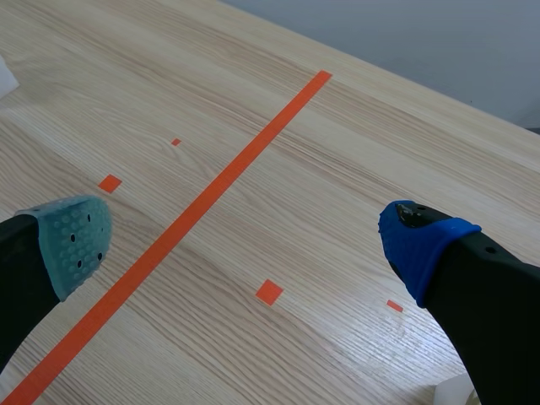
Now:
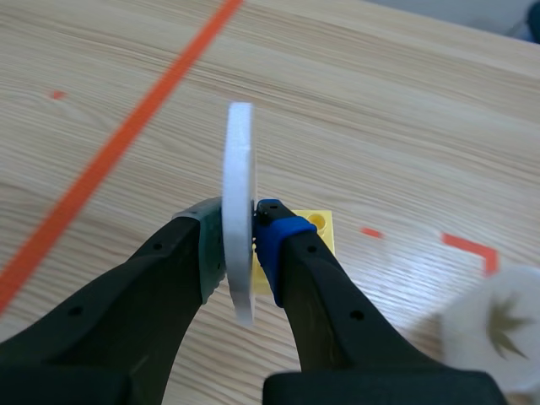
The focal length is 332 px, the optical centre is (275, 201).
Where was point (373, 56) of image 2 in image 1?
[431, 147]
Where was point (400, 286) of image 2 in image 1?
[407, 355]
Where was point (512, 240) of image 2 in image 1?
hidden
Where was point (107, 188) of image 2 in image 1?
[201, 226]
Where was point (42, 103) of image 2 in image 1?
[164, 147]
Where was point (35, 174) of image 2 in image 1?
[153, 204]
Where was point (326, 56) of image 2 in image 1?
[390, 141]
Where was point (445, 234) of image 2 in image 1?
hidden
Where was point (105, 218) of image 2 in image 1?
[197, 249]
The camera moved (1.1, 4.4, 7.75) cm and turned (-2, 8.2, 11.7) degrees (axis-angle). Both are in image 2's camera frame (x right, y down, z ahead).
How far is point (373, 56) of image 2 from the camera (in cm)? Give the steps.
Same point in image 1: (431, 147)
Lens distortion: small
Corrected for the turn = (431, 147) rotated by (2, -8.2, -11.7) degrees = (363, 114)
Shift in y = 114 - 56 = 58 px
Pixels from centre = 114 - 201 = -87 px
Depth = (focal length · move down - pixels from centre · move ahead) / shift = (332 · 4.4 - (-87) · 7.75) / 58 = (1460.8 - (-674.25)) / 58 = 2135.05 / 58 = 36.8 cm
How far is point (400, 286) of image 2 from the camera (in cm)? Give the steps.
Same point in image 1: (407, 355)
Lens distortion: small
Corrected for the turn = (407, 355) rotated by (2, -8.2, -11.7) degrees = (379, 311)
Shift in y = 311 - 286 = 25 px
Pixels from centre = 311 - 201 = 110 px
Depth = (focal length · move down - pixels from centre · move ahead) / shift = (332 · 4.4 - 110 · 7.75) / 25 = (1460.8 - 852.5) / 25 = 608.3 / 25 = 24.3 cm
